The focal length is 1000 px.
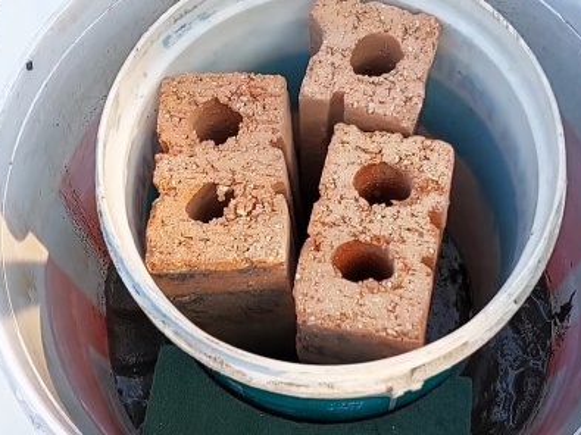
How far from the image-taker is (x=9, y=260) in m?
0.93

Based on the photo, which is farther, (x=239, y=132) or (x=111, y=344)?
(x=111, y=344)

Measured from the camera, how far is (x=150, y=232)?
0.86 meters

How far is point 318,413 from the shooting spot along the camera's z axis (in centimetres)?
91

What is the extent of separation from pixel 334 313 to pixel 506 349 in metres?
0.37

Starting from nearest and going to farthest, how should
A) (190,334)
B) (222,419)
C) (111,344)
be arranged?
(190,334) < (222,419) < (111,344)

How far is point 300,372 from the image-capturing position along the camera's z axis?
76 centimetres

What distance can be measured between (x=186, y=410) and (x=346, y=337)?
0.67ft

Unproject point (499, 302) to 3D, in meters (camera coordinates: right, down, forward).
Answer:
(0.17, 0.07, 0.80)

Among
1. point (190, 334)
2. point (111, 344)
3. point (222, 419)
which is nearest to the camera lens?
point (190, 334)

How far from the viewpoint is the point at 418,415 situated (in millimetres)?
927

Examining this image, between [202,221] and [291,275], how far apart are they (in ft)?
0.31

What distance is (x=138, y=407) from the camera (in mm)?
1092

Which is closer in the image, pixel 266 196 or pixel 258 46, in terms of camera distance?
pixel 266 196

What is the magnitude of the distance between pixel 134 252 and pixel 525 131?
14.9 inches

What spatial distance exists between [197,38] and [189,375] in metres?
0.33

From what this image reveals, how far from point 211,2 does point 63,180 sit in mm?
249

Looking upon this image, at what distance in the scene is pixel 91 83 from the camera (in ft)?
3.43

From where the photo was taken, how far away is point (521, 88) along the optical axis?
92 centimetres

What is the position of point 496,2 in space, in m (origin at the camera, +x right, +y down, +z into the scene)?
(0.22, -0.23, 1.04)

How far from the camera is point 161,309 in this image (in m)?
0.80

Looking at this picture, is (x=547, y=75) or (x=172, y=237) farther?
(x=547, y=75)

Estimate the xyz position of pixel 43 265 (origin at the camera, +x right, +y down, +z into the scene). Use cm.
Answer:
(-25, 5, 102)
